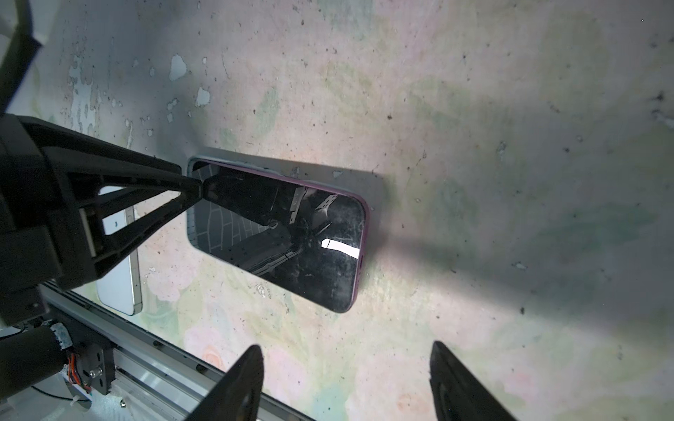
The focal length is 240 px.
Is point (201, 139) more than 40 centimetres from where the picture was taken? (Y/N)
N
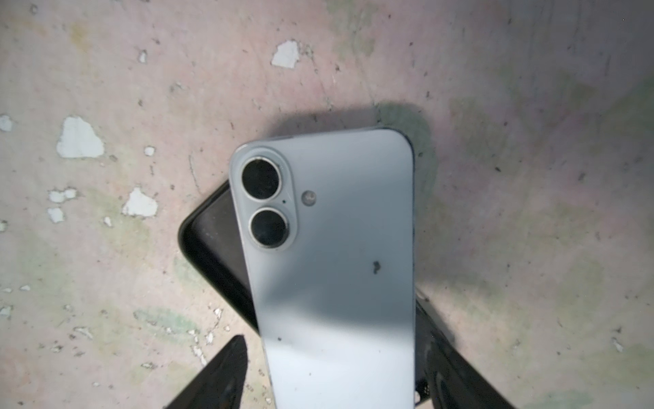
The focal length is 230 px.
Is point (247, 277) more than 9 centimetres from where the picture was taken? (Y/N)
Y
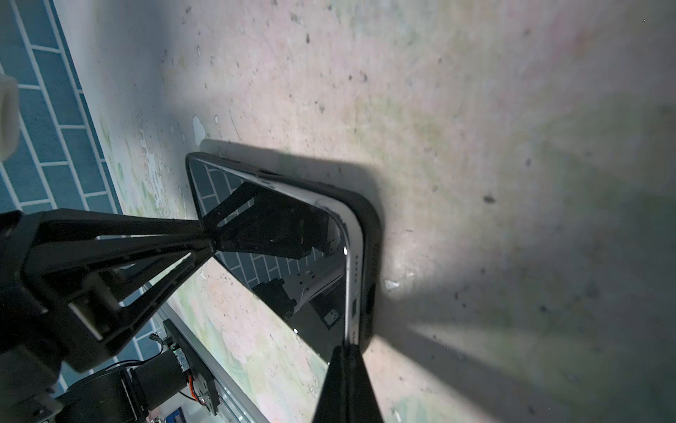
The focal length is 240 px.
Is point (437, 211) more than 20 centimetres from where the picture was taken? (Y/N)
N
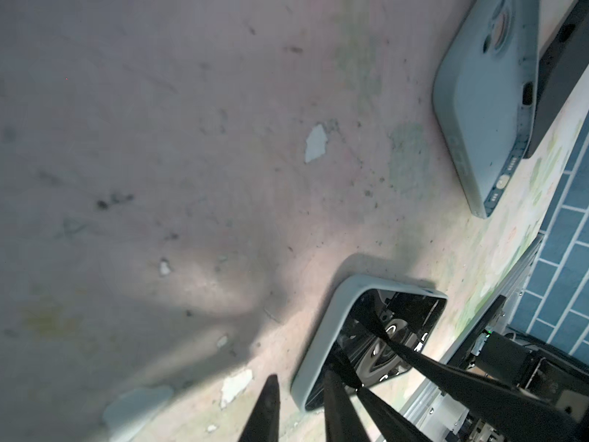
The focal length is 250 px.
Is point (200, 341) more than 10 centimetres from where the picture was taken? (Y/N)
N
